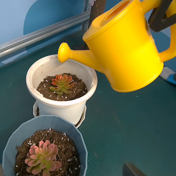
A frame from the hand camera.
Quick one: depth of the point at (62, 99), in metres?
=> ~0.291m
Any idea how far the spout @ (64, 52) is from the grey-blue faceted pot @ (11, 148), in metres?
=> ~0.203m
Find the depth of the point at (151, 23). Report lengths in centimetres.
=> ~19.2cm
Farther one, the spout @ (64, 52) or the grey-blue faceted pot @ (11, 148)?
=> the spout
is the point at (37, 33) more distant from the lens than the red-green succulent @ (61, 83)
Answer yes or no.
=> yes
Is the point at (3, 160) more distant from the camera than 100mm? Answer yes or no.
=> yes
